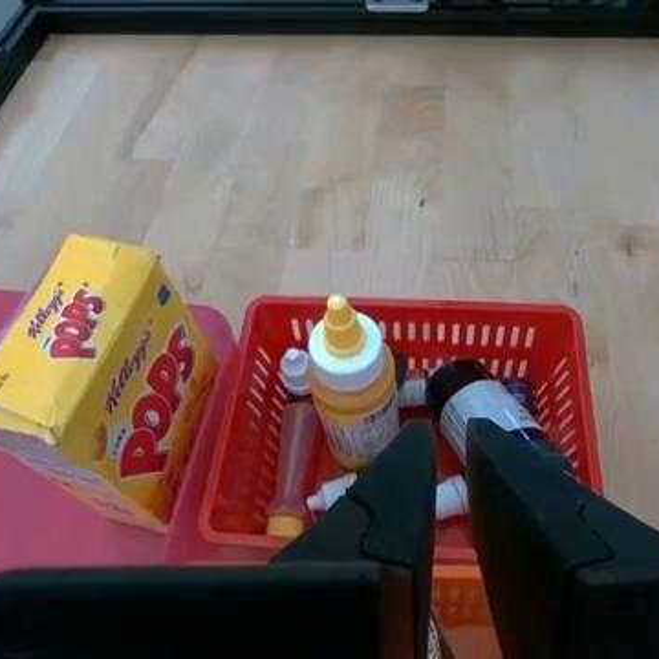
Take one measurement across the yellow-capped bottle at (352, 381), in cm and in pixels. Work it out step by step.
Physical span ~ 3.1 cm
Endpoints: (312, 385), (394, 378)
Span in pixels = sqrt((394 - 312)**2 + (385 - 378)**2) = 82 px
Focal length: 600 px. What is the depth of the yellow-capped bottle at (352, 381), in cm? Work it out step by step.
Depth = focal length * physical span / span in pixels = 600 * 3.1 / 82 = 22.7 cm
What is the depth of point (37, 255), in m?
0.371
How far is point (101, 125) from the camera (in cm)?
43.7
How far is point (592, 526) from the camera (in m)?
0.066
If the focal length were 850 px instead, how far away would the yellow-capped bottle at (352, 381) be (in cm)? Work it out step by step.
Depth = focal length * physical span / span in pixels = 850 * 3.1 / 82 = 32.1 cm
